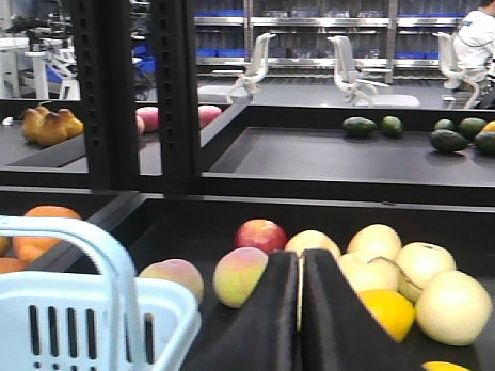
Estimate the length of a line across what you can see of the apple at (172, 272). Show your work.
Actual span ≈ 6.6 cm
Edge pixels: (152, 264), (202, 286)
Span in pixels = sqrt((202 - 152)^2 + (286 - 264)^2) = 55 px
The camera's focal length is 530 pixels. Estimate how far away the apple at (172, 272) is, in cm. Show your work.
Distance from the camera = focal length * actual span / span in pixels = 530 * 6.6 / 55 = 63.6 cm
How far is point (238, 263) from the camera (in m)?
0.669
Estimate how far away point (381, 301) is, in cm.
58.8
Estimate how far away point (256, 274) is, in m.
0.663
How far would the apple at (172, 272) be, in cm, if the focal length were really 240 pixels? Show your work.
Distance from the camera = focal length * actual span / span in pixels = 240 * 6.6 / 55 = 28.8 cm
